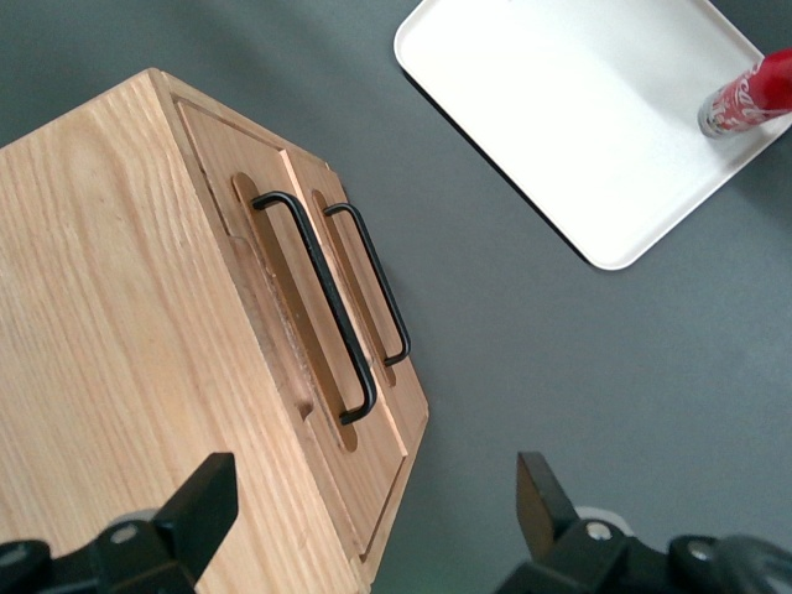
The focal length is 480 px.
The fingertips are 44 centimetres off the table.
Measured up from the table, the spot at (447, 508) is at 0 centimetres.
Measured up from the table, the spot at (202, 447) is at 33 centimetres.
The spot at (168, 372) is 33 centimetres above the table.
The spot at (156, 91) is 33 centimetres above the table.
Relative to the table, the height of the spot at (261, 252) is 29 centimetres.
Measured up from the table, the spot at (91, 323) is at 33 centimetres.
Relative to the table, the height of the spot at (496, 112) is 0 centimetres.
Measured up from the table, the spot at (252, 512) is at 34 centimetres.
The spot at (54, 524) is 33 centimetres above the table.
